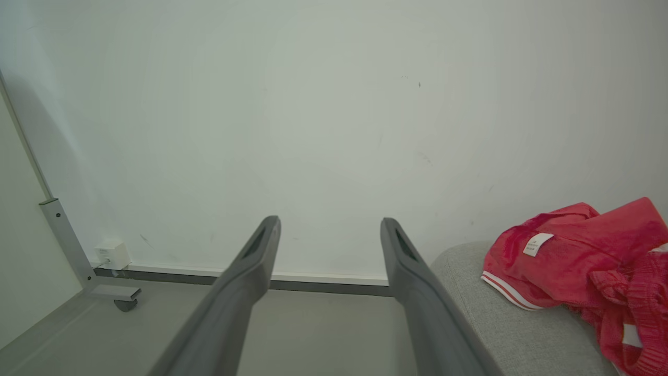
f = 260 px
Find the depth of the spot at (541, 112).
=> Depth: 52.7 centimetres.
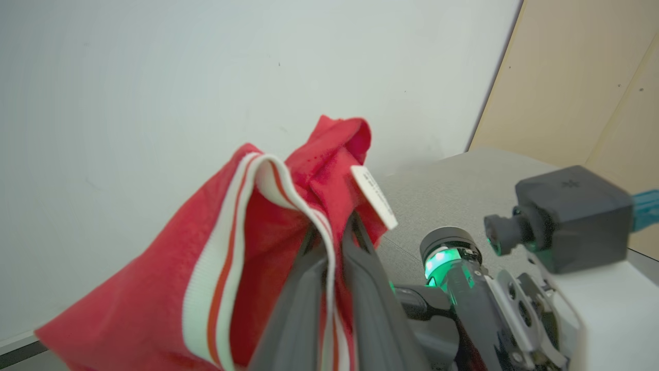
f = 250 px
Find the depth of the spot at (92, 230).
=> Depth: 48.6 centimetres.
